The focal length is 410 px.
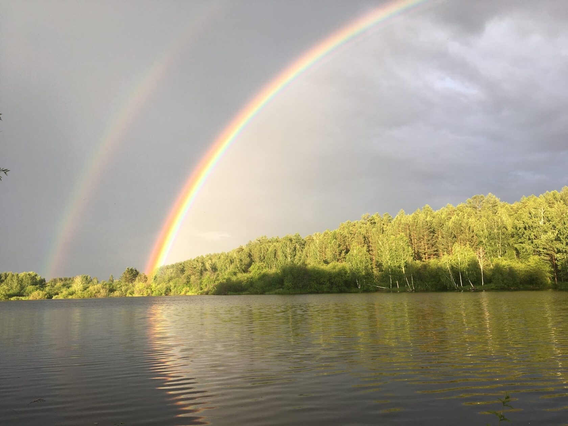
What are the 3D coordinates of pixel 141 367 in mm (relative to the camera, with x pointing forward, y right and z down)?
(22438, -7748, 8393)

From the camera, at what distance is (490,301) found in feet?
235

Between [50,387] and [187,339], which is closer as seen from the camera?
[50,387]

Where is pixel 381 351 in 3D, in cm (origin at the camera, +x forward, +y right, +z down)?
(2375, 561, 801)

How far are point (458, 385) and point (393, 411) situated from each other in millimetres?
4170

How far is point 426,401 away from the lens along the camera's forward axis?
13.9 metres

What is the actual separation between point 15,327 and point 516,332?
56.8 meters

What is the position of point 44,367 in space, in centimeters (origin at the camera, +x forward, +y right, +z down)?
(2378, -1382, 890)

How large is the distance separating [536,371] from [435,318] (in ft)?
86.0

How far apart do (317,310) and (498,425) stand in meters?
54.5

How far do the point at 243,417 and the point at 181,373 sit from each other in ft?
27.8

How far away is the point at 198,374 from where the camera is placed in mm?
19859

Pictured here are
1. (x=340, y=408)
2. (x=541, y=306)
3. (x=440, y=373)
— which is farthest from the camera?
(x=541, y=306)

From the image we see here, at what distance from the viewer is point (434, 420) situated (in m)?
12.0

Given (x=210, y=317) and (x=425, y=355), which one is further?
(x=210, y=317)

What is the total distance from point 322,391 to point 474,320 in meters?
29.9

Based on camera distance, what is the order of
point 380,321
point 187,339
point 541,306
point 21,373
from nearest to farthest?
point 21,373 < point 187,339 < point 380,321 < point 541,306

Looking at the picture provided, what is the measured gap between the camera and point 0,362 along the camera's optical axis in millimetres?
25812

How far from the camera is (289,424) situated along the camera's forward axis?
12000 millimetres

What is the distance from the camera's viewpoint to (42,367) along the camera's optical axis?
77.3 ft

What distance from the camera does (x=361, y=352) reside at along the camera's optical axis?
2373 centimetres

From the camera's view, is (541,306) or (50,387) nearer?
(50,387)

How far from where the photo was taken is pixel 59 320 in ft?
218
